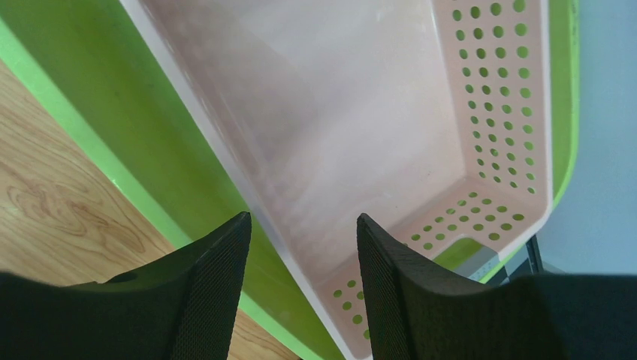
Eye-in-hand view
In this image, the depth of the surface at (608, 255) is roughly 31 cm.
The estimated distance from the surface at (318, 160) to the surface at (227, 88) is 9 cm.
The surface at (611, 256) sits 30 cm from the camera.
The surface at (518, 134) lies at roughly 25 cm from the camera.
Looking at the surface at (318, 160) and the surface at (227, 88), the camera sits closer to the surface at (227, 88).
